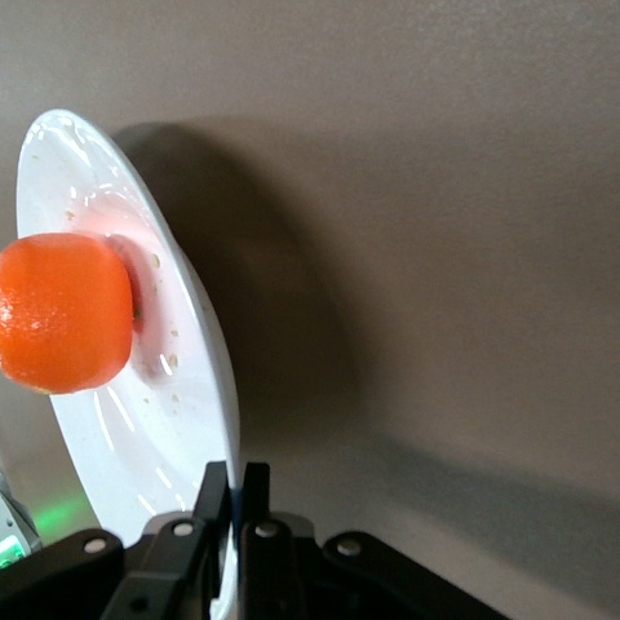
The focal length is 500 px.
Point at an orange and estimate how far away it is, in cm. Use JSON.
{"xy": [61, 314], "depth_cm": 19.9}
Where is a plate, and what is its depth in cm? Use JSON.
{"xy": [154, 402], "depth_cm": 24.5}
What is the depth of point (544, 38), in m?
0.101
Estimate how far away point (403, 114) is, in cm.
12.6
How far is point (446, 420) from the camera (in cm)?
14.8
